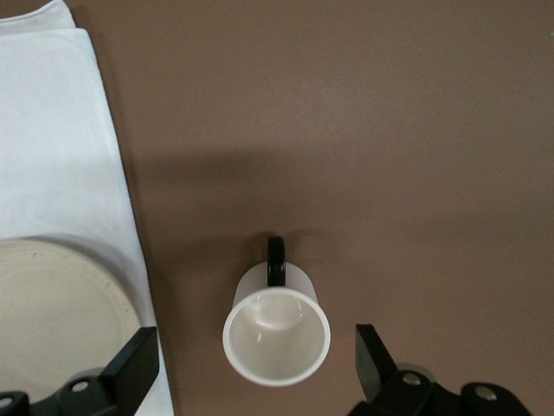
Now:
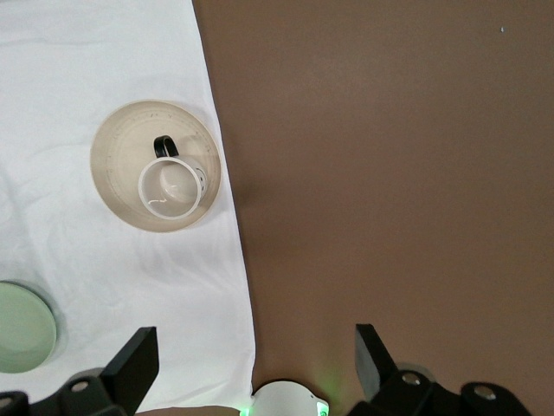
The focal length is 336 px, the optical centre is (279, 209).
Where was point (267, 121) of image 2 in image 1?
[220, 267]
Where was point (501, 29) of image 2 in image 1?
out of view
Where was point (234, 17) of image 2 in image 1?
[171, 112]
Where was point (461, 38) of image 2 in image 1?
[517, 163]
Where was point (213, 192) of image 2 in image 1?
hidden
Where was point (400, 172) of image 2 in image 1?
[416, 343]
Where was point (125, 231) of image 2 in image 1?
out of view
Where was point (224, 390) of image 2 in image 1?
out of view
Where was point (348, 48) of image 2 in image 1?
[349, 168]
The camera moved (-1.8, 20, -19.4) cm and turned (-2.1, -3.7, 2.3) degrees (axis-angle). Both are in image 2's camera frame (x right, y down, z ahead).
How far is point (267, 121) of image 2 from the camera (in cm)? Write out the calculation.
In image 1: (220, 267)
Lens distortion: small
Corrected for the turn = (220, 267) rotated by (2.1, 3.7, -2.3) degrees = (245, 256)
Parallax in y = 256 − 121 = 135 px
Pixels from centre = 256 − 209 = 47 px
Depth = (focal length × move down − pixels from centre × move ahead) / parallax = (336 × 20 − 47 × (-19.4)) / 135 = (6720 − (-911.8)) / 135 = 7631.8 / 135 = 56.5 cm
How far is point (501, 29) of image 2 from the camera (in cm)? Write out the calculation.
In image 1: out of view, so can't triangulate
Depth by eye ≈ 52.5 cm
